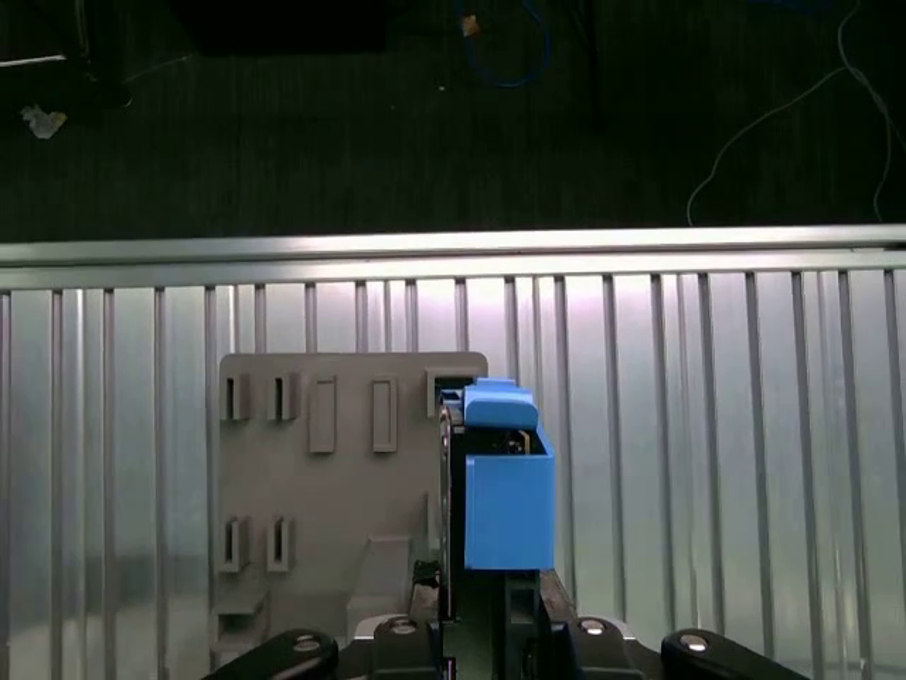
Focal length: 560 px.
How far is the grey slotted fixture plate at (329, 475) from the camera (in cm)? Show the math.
True span ≈ 21.4 cm
Edge pixels: (344, 635), (353, 355)
Apparent span = √((353 − 344)² + (635 − 355)²) = 280 px
Distance = focal length × true span ÷ apparent span = 560 × 21.4 ÷ 280 = 42.8 cm
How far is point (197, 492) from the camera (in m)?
0.432
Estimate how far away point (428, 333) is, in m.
0.445
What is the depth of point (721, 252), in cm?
45.7
